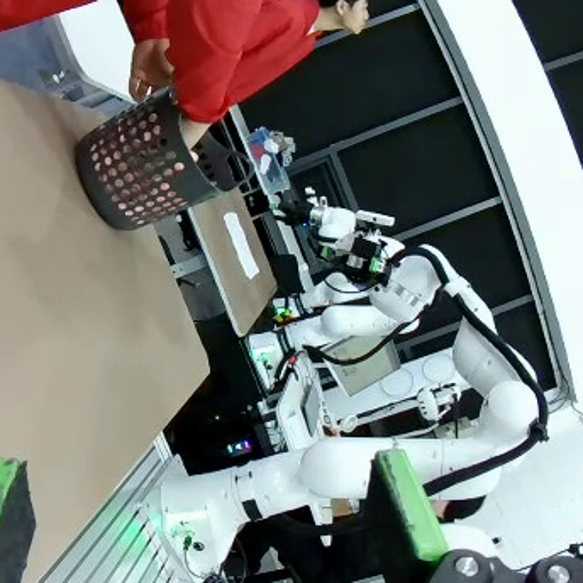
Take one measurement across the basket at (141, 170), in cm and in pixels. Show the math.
Physical span ~ 18.3 cm
Opposite edges: (118, 115), (174, 212)
Span in pixels = sqrt((174 - 118)**2 + (212 - 115)**2) = 112 px
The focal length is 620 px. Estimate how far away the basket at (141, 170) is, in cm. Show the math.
Distance from the camera = focal length * physical span / span in pixels = 620 * 18.3 / 112 = 101.3 cm
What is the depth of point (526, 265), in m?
4.578
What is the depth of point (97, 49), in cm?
135.4
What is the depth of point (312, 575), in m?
2.400
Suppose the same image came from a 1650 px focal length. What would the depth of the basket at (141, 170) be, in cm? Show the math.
Distance from the camera = focal length * physical span / span in pixels = 1650 * 18.3 / 112 = 269.6 cm
